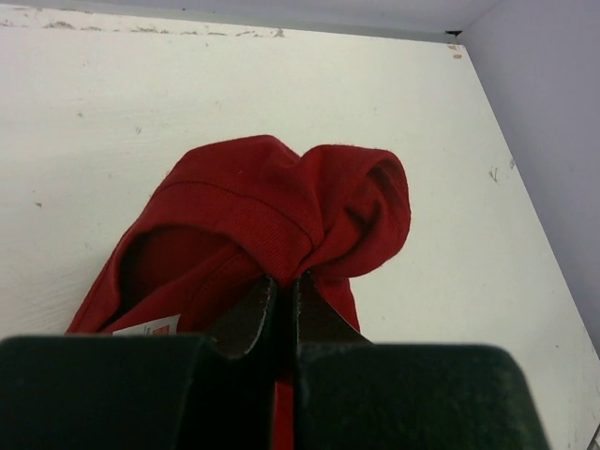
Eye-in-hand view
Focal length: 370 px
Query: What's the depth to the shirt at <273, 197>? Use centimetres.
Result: Somewhere near 12.9cm.
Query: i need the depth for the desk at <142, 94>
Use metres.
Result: Roughly 0.321m from the viewpoint.
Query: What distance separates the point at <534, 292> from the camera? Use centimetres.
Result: I'd estimate 59.6cm.
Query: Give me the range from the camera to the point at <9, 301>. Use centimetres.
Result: 23.5cm or so.
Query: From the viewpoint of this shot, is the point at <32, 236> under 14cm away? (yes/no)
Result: no
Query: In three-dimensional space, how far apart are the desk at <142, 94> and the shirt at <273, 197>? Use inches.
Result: It comes to 10.1in.
